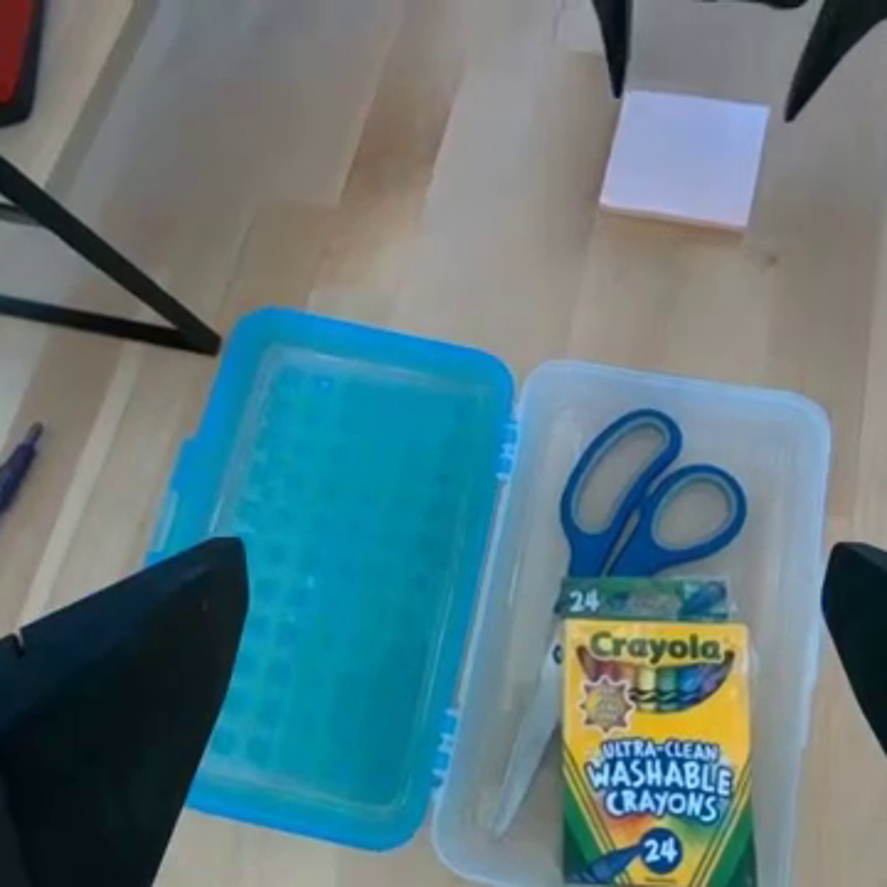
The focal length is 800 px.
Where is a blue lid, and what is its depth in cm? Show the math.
Location: (341, 454)
Edges: (257, 824), (369, 329)
Size in pixels = √((369 - 257)² + (824 - 329)²) = 508 px
Actual size ≈ 22.2 cm
Distance from the camera = focal length × actual size / size in pixels = 800 × 22.2 / 508 = 35.0 cm
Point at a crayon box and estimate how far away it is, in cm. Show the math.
Location: (659, 816)
Edges: (565, 752), (750, 752)
Size in pixels = 750 - 565 = 185 px
Actual size ≈ 6.9 cm
Distance from the camera = focal length × actual size / size in pixels = 800 × 6.9 / 185 = 29.8 cm
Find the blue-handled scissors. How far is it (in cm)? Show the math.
Location: (619, 550)
Edges: (562, 492), (742, 492)
Size in pixels = 742 - 562 = 180 px
Actual size ≈ 8.0 cm
Distance from the camera = focal length × actual size / size in pixels = 800 × 8.0 / 180 = 35.6 cm
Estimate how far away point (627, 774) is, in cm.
30.0
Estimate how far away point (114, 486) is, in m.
0.406
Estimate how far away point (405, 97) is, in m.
0.463
